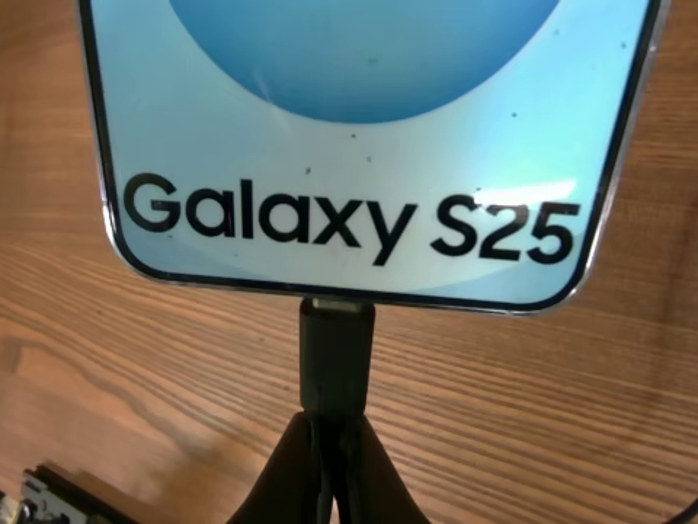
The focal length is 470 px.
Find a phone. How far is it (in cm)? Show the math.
Location: (359, 147)
Edges: (99, 156), (623, 156)
Size in pixels = 623 - 99 = 524 px
True size: about 6.3 cm
Distance = focal length * true size / size in pixels = 470 * 6.3 / 524 = 5.7 cm
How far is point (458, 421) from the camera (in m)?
0.300
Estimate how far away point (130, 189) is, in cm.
6.1
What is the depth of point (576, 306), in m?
0.271
